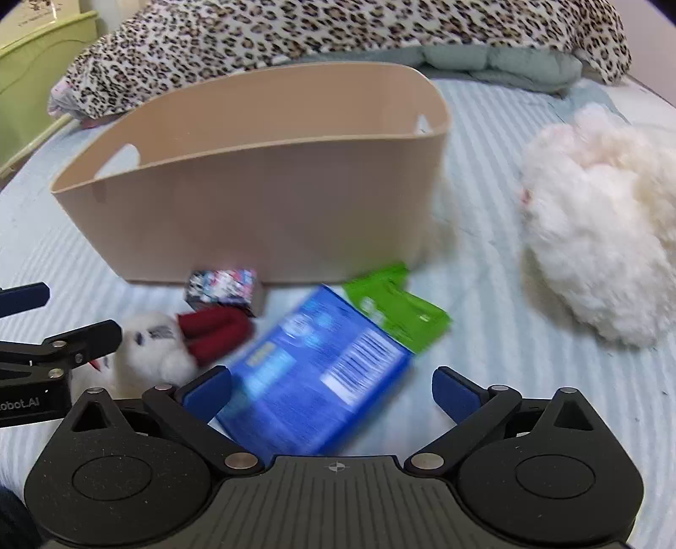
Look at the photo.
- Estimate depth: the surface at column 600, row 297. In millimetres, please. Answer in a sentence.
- Along the camera's viewing axis, the surface at column 600, row 297 is 135 mm out.
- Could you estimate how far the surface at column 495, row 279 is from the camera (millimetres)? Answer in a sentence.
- The camera sees the surface at column 495, row 279 at a depth of 211 mm.
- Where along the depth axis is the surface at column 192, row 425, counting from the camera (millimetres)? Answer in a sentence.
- From the lens, the surface at column 192, row 425 is about 69 mm away.
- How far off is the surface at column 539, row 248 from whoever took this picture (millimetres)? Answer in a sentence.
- The camera sees the surface at column 539, row 248 at a depth of 154 mm.
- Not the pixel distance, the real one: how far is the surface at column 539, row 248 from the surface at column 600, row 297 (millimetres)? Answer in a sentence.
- The straight-line distance between the surface at column 539, row 248 and the surface at column 600, row 297 is 49 mm.
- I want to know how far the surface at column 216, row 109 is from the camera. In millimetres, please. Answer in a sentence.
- In camera coordinates, the surface at column 216, row 109 has a depth of 281 mm.
